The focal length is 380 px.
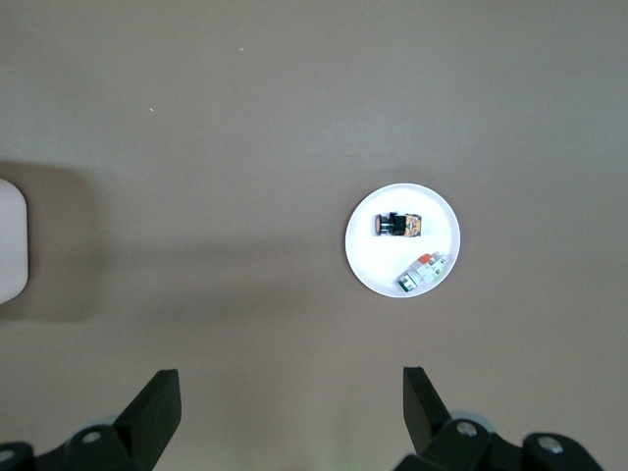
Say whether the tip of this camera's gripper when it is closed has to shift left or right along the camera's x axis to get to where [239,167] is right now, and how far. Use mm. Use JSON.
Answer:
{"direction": "left", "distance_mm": 110}

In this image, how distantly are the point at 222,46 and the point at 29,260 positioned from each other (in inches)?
18.29

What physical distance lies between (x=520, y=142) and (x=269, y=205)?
1.366 ft

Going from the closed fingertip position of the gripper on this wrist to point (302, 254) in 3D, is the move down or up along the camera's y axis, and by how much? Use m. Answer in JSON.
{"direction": "up", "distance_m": 0.031}

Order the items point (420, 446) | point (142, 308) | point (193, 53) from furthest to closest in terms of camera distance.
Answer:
point (142, 308)
point (193, 53)
point (420, 446)

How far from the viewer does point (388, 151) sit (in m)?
0.605

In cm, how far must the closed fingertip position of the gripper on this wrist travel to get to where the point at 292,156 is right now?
47.8

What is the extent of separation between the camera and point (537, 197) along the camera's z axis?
619mm

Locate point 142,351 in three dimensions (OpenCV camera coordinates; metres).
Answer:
(-0.295, 0.195, 0.641)

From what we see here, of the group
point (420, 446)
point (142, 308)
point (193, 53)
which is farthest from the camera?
point (142, 308)

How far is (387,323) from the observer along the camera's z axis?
643 mm

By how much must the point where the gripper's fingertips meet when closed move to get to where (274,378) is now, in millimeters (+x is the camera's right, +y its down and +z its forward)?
(-62, 184, 489)

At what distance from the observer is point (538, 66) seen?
59.1 centimetres

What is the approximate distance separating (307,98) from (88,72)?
13.34 inches

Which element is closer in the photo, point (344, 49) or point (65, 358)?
point (344, 49)

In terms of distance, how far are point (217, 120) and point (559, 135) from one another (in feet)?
1.796

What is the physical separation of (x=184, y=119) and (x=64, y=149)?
198mm

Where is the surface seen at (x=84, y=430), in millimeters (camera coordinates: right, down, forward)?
(-65, 54, 105)

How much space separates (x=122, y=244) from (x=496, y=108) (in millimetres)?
640

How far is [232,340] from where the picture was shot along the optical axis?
64.2 centimetres

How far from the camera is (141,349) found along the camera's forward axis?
64.1 centimetres

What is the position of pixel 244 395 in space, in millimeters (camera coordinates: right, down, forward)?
(-124, 276, 656)

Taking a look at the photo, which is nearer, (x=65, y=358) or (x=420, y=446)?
(x=420, y=446)

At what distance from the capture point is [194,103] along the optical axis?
588mm

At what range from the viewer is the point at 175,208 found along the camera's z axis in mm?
610

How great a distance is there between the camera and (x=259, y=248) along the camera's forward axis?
2.039 ft

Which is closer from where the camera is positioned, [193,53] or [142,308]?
[193,53]
